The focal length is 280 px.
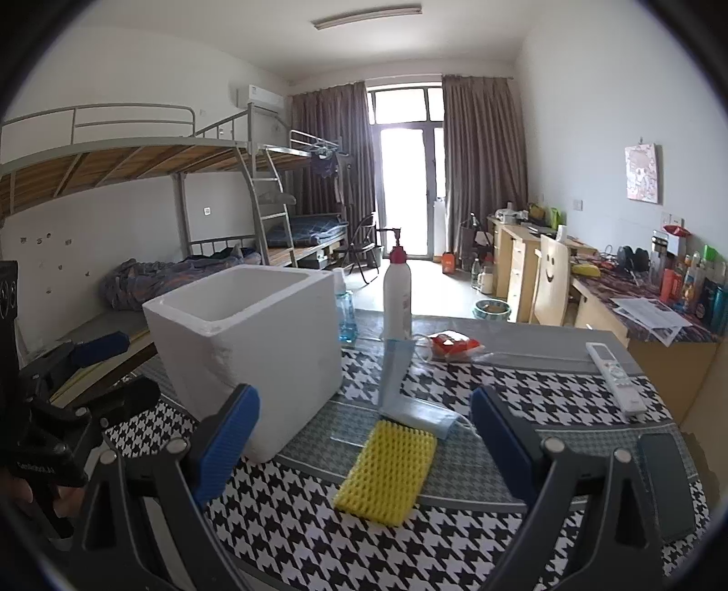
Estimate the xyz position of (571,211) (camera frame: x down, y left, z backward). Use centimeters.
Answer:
(-80.8, -170.1, -172.1)

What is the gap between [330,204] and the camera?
12.704 feet

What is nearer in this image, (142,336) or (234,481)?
(234,481)

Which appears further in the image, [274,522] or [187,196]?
[187,196]

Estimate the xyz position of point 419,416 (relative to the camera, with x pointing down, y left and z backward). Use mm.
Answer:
(121, -62, -295)

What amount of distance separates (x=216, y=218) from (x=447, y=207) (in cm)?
288.5

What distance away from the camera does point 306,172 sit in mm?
3804

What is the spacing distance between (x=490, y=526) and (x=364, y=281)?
2.981 meters

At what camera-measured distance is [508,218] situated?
2372 mm

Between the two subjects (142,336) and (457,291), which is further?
(457,291)

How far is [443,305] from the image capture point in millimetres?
2488

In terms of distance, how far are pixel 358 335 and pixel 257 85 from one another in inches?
159.40

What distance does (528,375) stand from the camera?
358mm

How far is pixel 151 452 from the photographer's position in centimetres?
23.8

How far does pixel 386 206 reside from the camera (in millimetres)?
3882

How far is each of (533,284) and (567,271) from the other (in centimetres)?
86.2

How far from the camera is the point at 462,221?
3411 millimetres

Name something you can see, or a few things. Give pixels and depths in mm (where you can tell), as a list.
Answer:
- red-and-white soft packet [455, 345]: 410 mm
- white pump bottle [397, 296]: 395 mm
- blue face mask [419, 415]: 297 mm
- dark phone [669, 482]
- yellow foam net [387, 472]
- blue-tinted bottle [346, 313]: 479 mm
